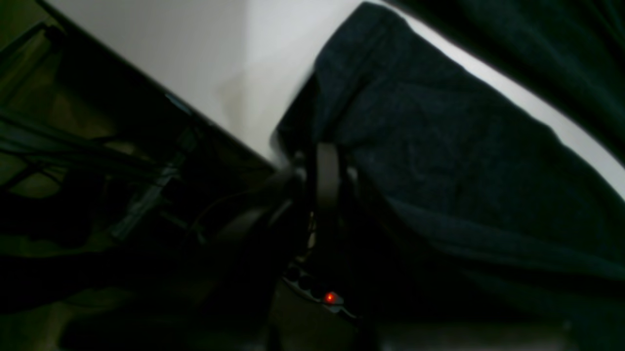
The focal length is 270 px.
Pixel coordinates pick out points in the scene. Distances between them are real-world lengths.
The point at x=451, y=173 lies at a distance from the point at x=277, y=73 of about 0.10 metres.
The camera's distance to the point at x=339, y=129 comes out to 0.13 metres.
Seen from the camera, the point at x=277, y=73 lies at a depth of 0.13 metres.
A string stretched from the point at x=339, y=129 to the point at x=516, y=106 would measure 0.09 metres.
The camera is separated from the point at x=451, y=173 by 0.12 metres.
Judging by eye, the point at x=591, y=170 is 0.13 metres from the camera.
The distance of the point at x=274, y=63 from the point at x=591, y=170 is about 0.16 metres.
